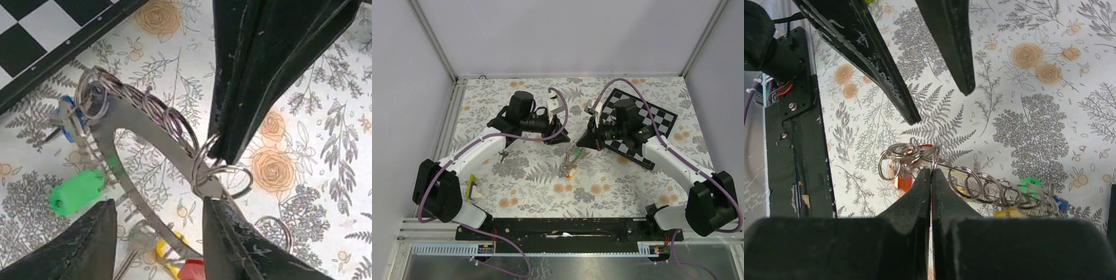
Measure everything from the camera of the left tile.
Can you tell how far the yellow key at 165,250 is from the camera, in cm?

approx. 33.7 centimeters

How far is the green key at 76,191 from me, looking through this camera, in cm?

approx. 32.4 centimeters

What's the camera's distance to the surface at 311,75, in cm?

approx. 43.5 centimeters

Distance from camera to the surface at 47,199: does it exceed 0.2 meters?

yes

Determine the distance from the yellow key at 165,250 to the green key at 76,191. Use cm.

approx. 7.9 centimeters

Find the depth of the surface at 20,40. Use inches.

approx. 13.8 inches

